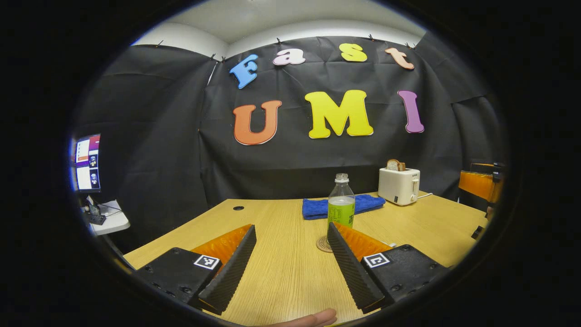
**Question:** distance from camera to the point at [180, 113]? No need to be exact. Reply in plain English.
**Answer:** Roughly 24 inches.

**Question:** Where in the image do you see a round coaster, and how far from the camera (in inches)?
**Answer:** [322, 245], 11 inches

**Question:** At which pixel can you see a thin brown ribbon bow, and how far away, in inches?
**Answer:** This image doesn't seem to have a thin brown ribbon bow in it.

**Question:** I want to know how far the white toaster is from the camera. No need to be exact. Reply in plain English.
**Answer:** Roughly 18 inches from the viewpoint.

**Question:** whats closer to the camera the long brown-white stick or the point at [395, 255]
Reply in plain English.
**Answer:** I can't see the long brown-white stick here.

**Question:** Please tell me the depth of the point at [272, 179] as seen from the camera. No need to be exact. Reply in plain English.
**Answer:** The point at [272, 179] sits about 28 inches away.

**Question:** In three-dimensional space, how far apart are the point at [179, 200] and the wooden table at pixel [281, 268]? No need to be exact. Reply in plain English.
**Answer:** 27 inches

